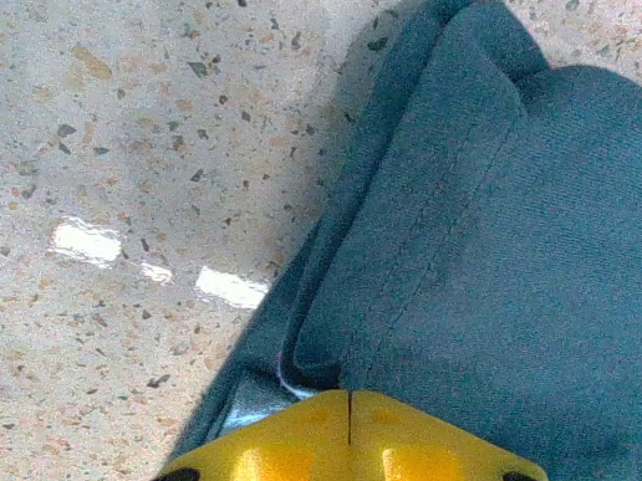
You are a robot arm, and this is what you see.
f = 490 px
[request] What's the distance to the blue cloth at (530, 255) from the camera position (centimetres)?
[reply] 11.9 cm
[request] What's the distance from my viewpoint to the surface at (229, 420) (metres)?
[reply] 0.124 m
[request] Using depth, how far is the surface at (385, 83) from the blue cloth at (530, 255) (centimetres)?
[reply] 5.7 cm
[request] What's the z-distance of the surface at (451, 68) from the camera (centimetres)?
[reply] 9.6 cm
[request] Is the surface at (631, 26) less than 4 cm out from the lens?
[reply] No
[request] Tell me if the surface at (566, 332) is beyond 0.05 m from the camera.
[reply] Yes
